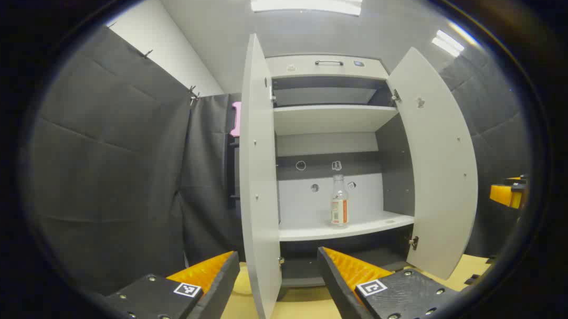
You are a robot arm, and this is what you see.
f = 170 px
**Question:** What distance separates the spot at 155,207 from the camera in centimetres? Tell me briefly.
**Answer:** Around 70.0 cm.

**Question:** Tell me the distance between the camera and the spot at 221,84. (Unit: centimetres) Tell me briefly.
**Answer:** 283.4 cm from the camera.

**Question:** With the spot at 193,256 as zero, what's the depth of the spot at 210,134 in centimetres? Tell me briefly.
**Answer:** 29.4 cm farther.

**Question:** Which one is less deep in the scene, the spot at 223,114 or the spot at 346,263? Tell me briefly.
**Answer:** The spot at 346,263 sits closer.

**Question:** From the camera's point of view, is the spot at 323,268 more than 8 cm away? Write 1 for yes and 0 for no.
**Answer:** 1

